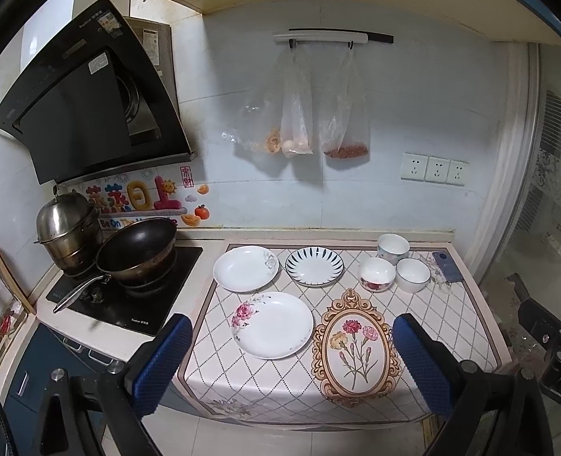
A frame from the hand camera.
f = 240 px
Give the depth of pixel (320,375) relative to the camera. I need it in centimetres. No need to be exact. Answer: The camera is 45 centimetres from pixel (320,375).
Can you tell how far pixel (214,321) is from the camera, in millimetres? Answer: The depth is 599 millimetres.
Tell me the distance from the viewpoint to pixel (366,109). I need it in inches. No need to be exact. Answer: Pixel (366,109) sits about 23 inches away.
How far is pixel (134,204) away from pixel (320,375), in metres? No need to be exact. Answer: I get 0.93 metres.
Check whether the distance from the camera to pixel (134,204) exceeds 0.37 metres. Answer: yes
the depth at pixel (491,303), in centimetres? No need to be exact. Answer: About 61 centimetres from the camera.
